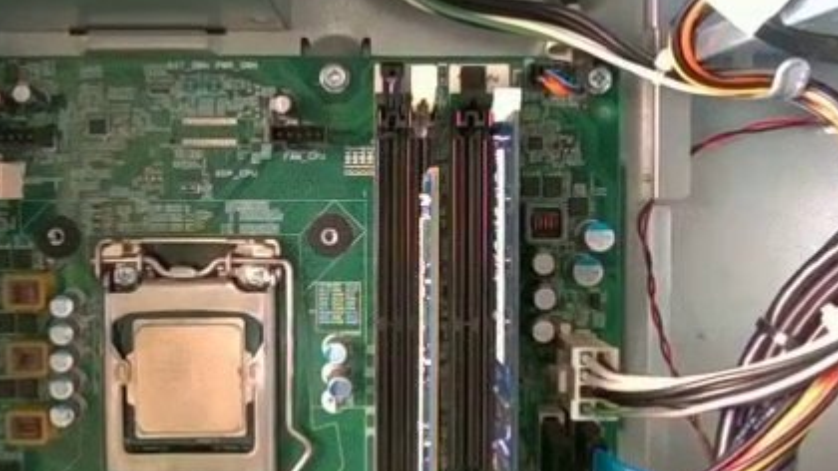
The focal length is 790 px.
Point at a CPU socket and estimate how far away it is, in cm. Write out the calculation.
Pixel: (194, 306)
Edge pixels: (106, 371), (287, 364)
Size in the image = √((287 − 106)² + (371 − 364)²) = 181 px
Actual size ≈ 4.9 cm
Distance from the camera = focal length × actual size / size in the image = 790 × 4.9 / 181 = 21.4 cm
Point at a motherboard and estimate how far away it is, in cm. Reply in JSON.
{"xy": [128, 316], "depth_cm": 21.3}
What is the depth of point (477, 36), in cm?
22.5
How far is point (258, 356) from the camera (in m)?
0.214
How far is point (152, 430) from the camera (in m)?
0.213
